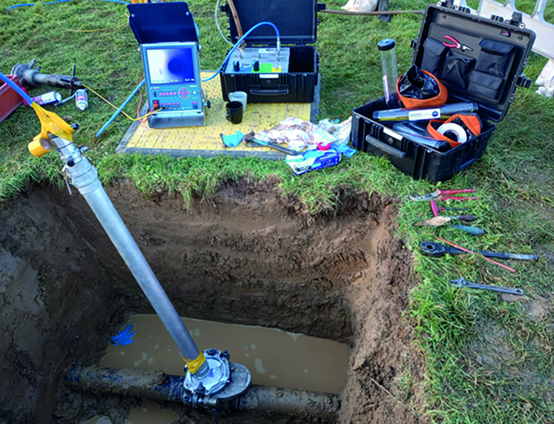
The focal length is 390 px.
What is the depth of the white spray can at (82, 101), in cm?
434.0
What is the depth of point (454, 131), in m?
3.148
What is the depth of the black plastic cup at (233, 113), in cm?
386.1
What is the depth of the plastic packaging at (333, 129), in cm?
382.0
